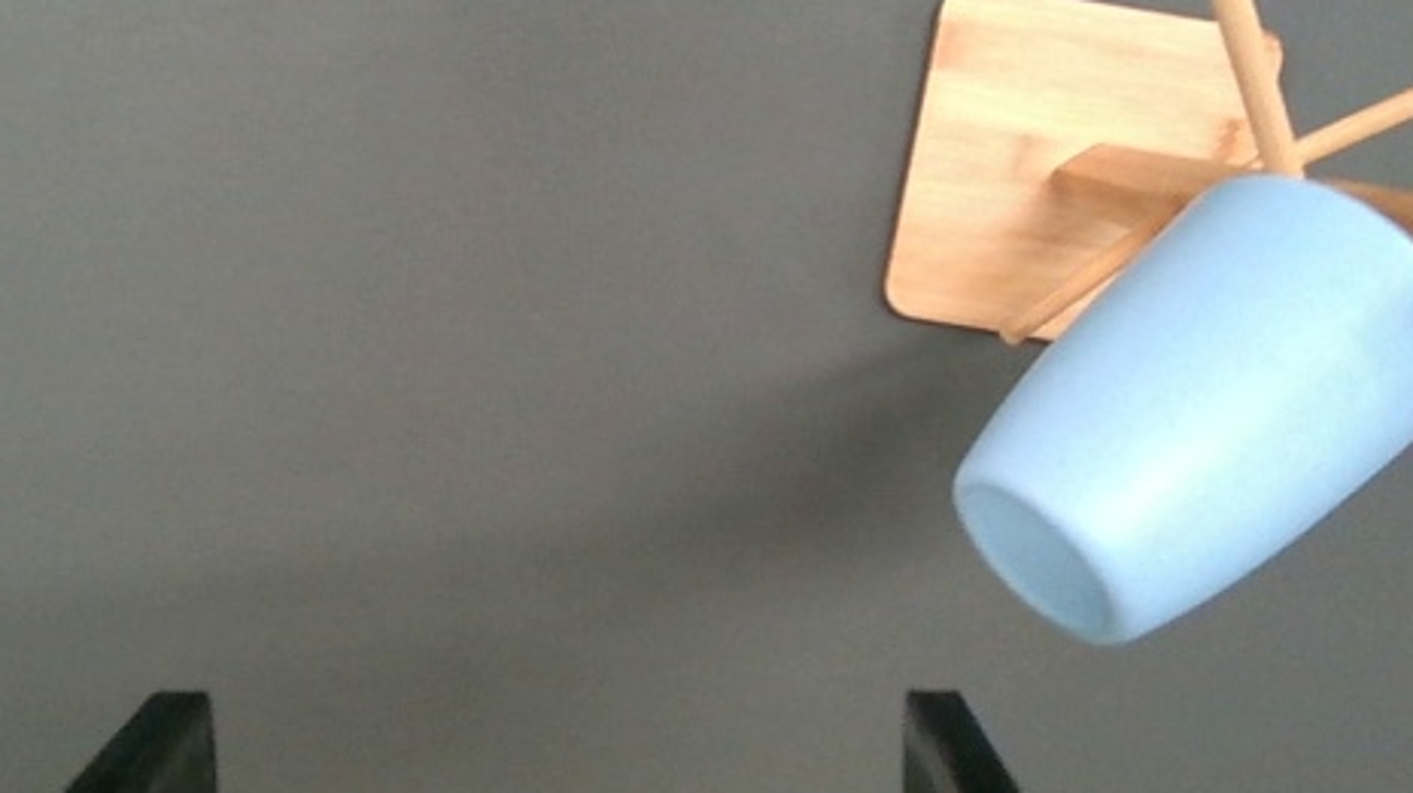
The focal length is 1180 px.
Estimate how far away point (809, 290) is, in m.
0.587
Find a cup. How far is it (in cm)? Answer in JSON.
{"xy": [1277, 350], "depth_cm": 26.4}
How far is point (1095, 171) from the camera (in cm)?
48.5
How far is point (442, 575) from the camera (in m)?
0.624
